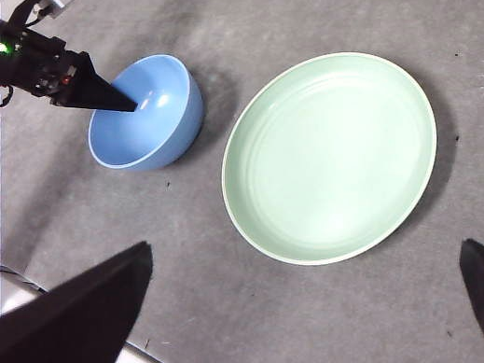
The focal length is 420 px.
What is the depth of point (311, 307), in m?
0.339
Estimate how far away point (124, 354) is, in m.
0.394
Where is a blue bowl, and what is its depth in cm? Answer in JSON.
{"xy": [144, 139], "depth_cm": 49.8}
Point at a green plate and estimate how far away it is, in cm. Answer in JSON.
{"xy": [330, 153], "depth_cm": 38.5}
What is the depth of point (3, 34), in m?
0.394
